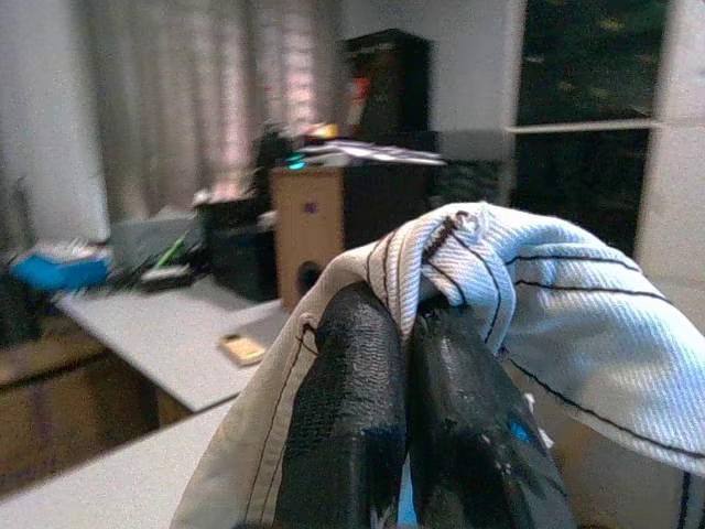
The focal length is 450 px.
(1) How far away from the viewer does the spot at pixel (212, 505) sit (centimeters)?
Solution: That's 11.5 centimeters.
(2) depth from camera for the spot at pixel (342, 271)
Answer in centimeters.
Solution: Depth: 9.3 centimeters.
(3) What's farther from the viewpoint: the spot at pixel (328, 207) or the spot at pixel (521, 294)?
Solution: The farther one is the spot at pixel (328, 207).
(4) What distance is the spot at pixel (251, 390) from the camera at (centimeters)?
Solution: Somewhere near 11.7 centimeters.
